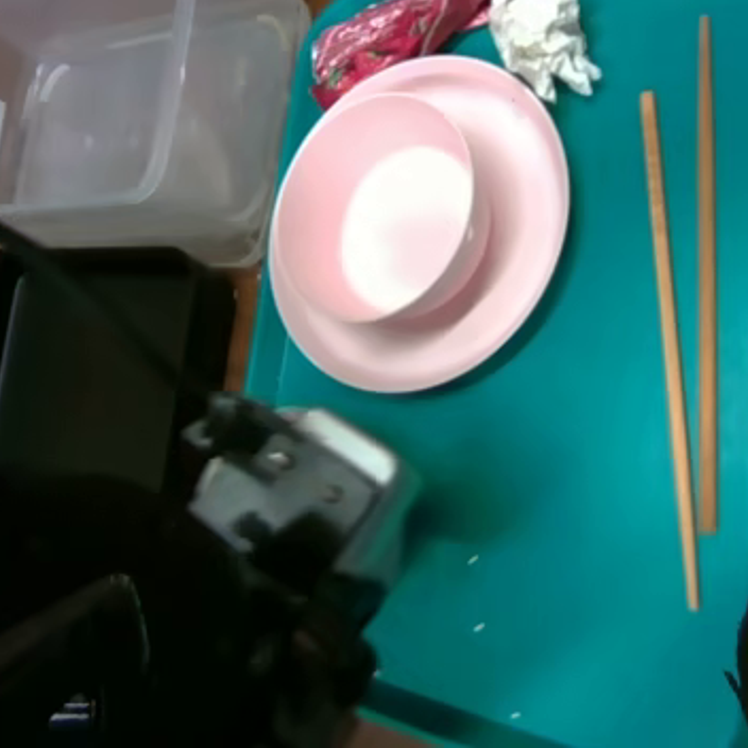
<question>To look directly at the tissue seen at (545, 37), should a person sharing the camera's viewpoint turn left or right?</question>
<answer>right</answer>
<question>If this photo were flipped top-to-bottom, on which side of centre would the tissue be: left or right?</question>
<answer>right</answer>
